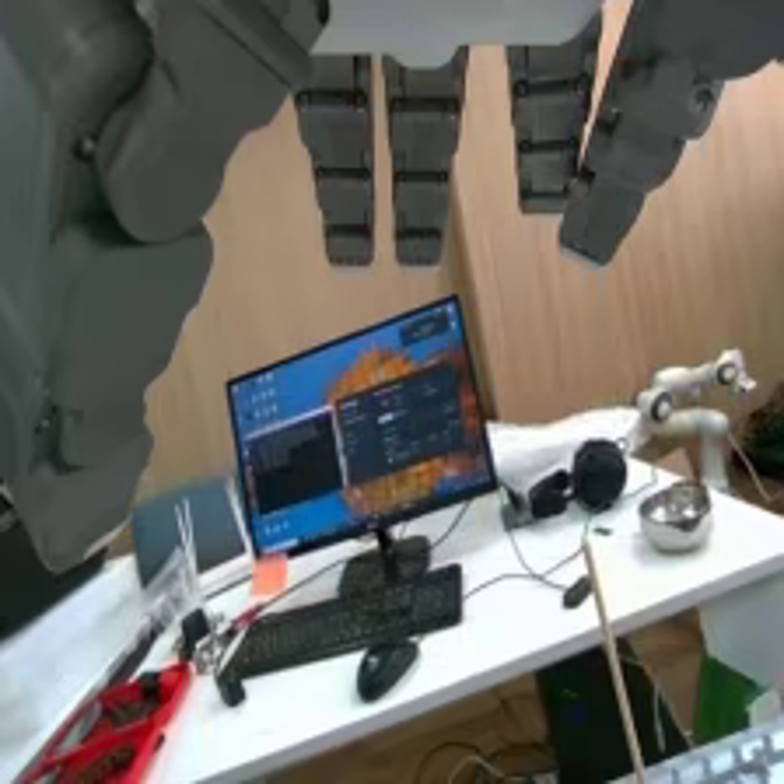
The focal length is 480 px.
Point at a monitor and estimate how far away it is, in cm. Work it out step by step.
Position in the image: (383, 425)
Edge pixels: (239, 476), (473, 392)
Span in pixels = √((473 - 239)² + (476 - 392)²) = 249 px
Real span ≈ 53.4 cm
Distance = focal length × real span / span in pixels = 480 × 53.4 / 249 = 102.9 cm
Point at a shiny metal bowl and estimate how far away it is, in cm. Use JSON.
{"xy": [680, 519], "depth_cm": 74.3}
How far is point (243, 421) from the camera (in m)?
1.075
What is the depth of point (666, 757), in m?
0.795
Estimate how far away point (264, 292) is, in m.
2.680
